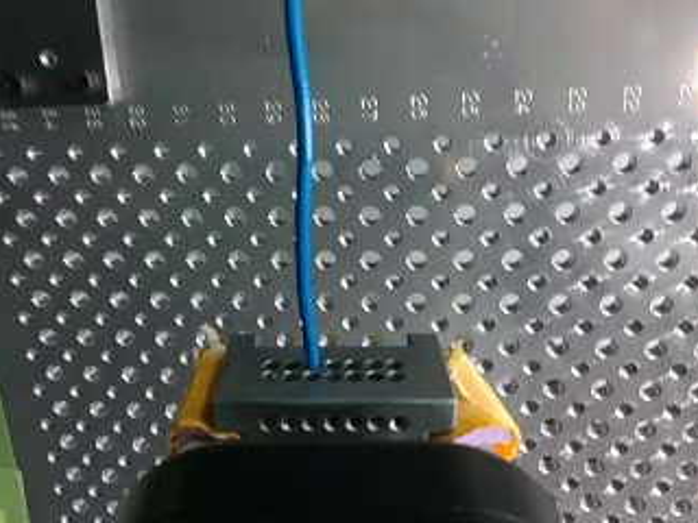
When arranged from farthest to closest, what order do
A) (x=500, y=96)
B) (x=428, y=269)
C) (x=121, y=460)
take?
1. (x=121, y=460)
2. (x=428, y=269)
3. (x=500, y=96)

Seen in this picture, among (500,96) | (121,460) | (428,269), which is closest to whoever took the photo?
(500,96)

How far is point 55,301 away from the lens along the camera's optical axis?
312 millimetres

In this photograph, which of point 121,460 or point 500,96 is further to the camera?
point 121,460

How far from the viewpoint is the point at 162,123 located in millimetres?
280

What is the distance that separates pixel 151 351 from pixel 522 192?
18.6cm

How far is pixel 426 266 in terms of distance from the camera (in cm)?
28.6

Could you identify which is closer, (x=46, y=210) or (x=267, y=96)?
(x=267, y=96)

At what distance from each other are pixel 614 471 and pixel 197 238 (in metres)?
0.218

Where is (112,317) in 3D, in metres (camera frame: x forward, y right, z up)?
(0.311, -0.114, -0.027)

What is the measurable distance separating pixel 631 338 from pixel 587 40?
4.88 inches

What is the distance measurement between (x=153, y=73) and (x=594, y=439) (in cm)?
25.1

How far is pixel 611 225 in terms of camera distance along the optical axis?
272 millimetres

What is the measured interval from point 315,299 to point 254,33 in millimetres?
115

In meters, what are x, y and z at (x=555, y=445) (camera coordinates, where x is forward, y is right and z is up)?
(0.304, 0.094, -0.085)

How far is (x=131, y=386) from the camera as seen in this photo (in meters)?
0.321

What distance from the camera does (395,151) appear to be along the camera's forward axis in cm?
27.3

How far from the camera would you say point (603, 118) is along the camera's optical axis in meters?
0.260

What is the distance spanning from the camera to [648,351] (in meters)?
0.288

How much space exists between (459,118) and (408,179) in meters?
0.031

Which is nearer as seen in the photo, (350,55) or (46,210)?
(350,55)

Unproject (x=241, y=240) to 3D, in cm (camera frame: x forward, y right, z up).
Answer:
(29.2, -4.8, 0.9)

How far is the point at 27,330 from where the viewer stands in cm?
31.8
